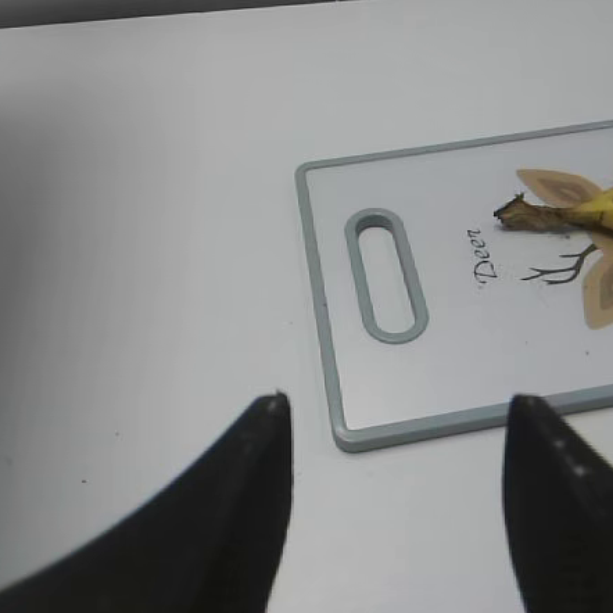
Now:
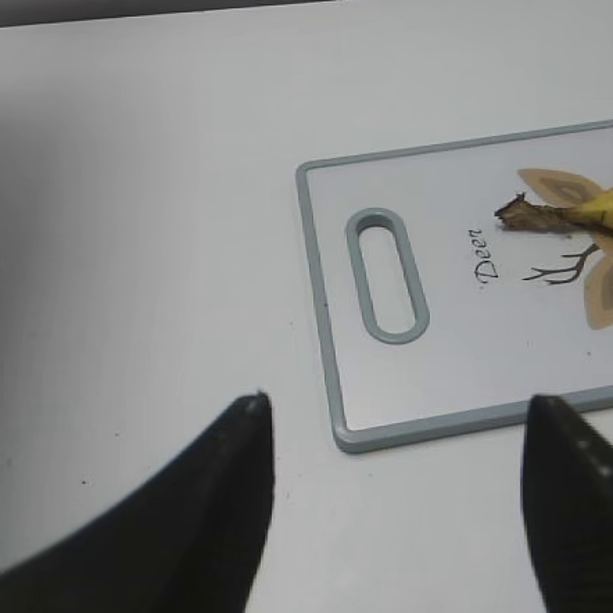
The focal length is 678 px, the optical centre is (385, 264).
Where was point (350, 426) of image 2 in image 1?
[349, 425]
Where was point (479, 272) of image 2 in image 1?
[477, 272]
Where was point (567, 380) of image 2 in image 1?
[564, 380]
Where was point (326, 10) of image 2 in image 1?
[326, 11]
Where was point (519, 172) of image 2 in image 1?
[518, 173]
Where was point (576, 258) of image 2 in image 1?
[574, 258]
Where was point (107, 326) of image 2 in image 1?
[107, 326]
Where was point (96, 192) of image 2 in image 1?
[96, 192]
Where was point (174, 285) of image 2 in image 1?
[173, 285]
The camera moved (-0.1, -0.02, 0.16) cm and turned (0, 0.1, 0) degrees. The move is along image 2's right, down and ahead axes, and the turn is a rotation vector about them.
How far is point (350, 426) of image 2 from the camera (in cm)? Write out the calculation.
Same point in image 1: (349, 425)
Lens distortion: small
With the camera's turn undone = (349, 425) rotated by (0, -0.1, 0) degrees = (348, 425)
Parallax in x = 348 - 350 = -2 px, too small to triangulate
Depth by eye ~ 36.6 cm
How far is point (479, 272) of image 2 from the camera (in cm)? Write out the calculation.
Same point in image 1: (477, 272)
Lens distortion: small
With the camera's turn undone = (477, 272) rotated by (0, -0.1, 0) degrees = (476, 272)
Parallax in x = 476 - 479 = -3 px, too small to triangulate
Depth by eye ~ 43.2 cm
